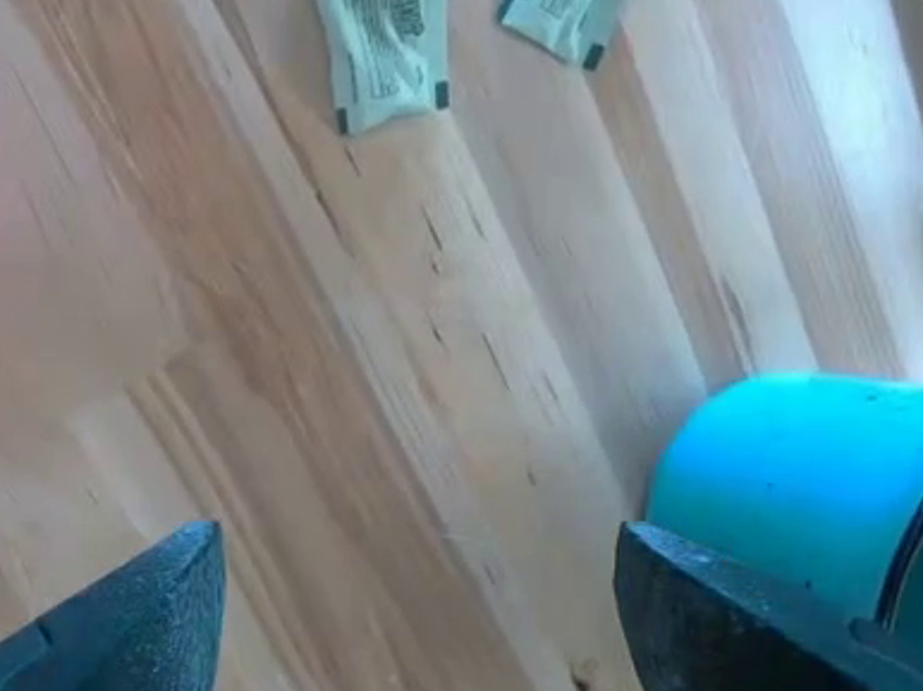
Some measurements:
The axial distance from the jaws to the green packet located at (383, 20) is 126 millimetres.
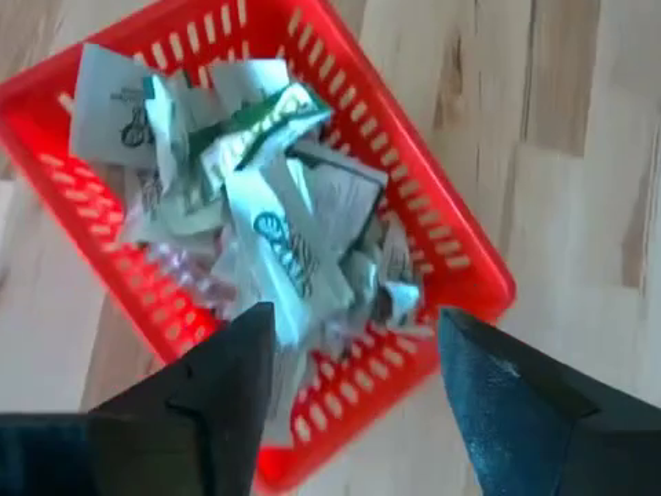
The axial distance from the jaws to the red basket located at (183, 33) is 77 millimetres.
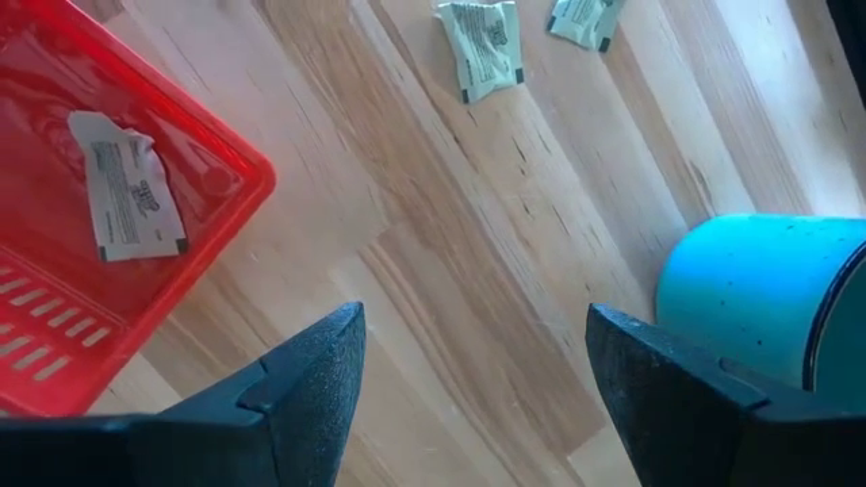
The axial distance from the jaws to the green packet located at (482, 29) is 126 millimetres.
